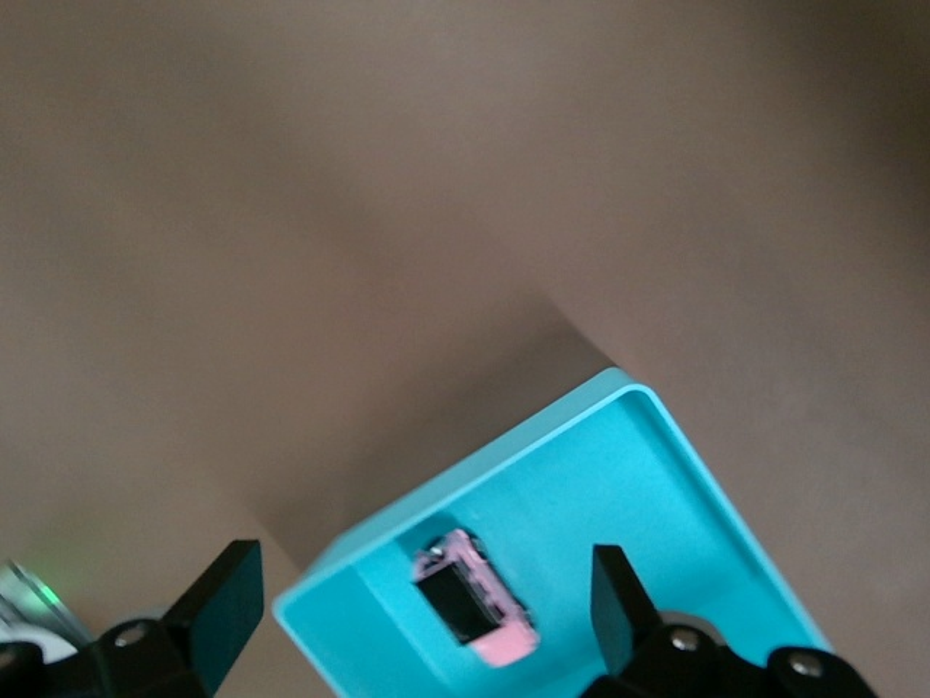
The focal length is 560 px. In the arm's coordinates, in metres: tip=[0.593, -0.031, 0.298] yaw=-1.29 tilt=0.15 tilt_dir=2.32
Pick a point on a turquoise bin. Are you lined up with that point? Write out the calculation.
Turquoise bin: at (599, 468)
Going straight down, the gripper lands at: (500, 356)
Gap right in the picture: about 0.083 m
Gap up in the picture: about -0.094 m
Picture right, in the arm's axes = (cos(yaw), sin(yaw)) = (cos(-1.29), sin(-1.29)) = (0.277, -0.961)
Picture up, in the arm's axes = (-sin(yaw), cos(yaw)) = (0.961, 0.277)
Move = gap right * picture right + gap up * picture up = 0.083 * (0.277, -0.961) + (-0.094) * (0.961, 0.277) = (-0.067, -0.106) m
Target = tip + move = (0.593, -0.031) + (-0.067, -0.106) = (0.526, -0.137) m
Distance to move = sqrt((-0.067)^2 + (-0.106)^2) = 0.125 m
Lined up (within 0.02 m)? 0.125 >= 0.02, so no
